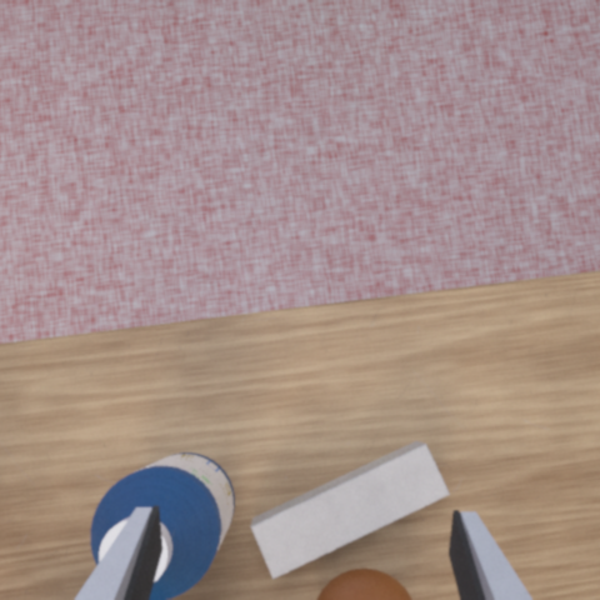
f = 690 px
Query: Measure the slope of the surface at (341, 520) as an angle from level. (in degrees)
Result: 0
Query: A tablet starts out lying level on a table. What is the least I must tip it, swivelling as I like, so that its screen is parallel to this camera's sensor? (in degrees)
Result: 8
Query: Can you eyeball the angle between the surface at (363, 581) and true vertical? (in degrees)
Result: 24
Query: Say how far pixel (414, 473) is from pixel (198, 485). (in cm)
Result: 14.8
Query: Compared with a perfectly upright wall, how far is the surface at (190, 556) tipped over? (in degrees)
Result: 32
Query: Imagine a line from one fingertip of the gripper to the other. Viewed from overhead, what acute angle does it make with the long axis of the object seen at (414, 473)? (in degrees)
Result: 25
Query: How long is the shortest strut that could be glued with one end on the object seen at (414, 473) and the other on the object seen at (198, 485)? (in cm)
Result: 1.3
